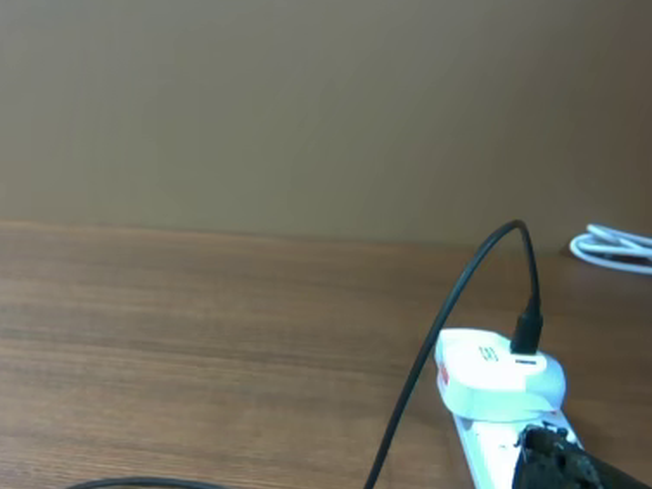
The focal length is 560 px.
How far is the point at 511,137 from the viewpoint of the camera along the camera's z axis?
612 mm

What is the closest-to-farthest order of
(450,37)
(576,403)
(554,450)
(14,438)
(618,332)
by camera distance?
(554,450)
(14,438)
(576,403)
(618,332)
(450,37)

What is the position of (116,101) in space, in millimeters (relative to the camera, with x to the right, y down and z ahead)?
(-222, -152, 571)

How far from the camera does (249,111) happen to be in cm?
58.4

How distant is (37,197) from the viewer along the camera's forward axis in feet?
2.005

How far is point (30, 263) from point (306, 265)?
280 mm

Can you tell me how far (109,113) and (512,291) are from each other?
0.449 meters

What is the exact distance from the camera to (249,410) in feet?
1.226

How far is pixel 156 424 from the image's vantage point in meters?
0.350

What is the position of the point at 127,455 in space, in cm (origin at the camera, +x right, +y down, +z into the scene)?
(-12.0, 12.7, 32.3)

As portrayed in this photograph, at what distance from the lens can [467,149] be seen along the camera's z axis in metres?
0.615

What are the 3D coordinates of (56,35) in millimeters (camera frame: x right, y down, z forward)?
(-274, -214, 539)

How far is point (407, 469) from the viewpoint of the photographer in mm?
344

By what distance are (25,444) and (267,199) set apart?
372 millimetres

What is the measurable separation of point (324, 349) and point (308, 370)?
0.030 metres

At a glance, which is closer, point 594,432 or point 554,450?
point 554,450

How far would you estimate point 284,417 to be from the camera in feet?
1.216

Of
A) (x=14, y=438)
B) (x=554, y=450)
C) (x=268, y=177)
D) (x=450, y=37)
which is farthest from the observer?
(x=268, y=177)

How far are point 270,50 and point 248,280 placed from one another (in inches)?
9.08

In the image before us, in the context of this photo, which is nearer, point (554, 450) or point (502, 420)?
point (554, 450)

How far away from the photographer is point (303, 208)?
2.078 feet

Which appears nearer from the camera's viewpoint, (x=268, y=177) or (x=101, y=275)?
(x=101, y=275)

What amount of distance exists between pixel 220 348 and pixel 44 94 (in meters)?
0.349
